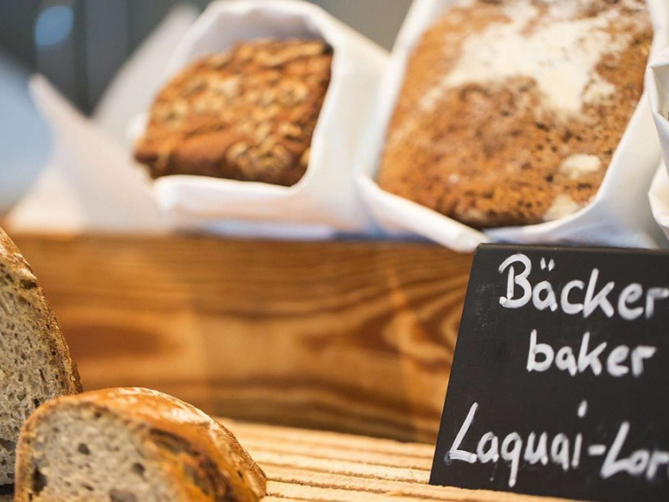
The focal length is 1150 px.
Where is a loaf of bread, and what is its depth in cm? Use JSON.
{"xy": [240, 114], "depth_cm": 67.9}
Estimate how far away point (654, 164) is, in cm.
57.2
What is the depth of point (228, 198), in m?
0.67
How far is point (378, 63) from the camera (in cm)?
70.2
